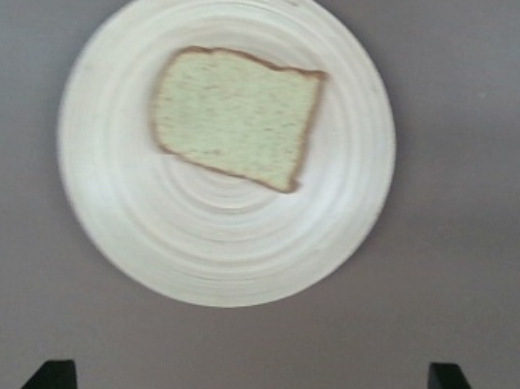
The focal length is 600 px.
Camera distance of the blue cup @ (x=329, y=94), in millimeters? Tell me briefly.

I can't find the blue cup in this picture.

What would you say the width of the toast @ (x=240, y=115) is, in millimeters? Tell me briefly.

151 millimetres or so.

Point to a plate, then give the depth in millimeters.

(x=140, y=221), 559 millimetres

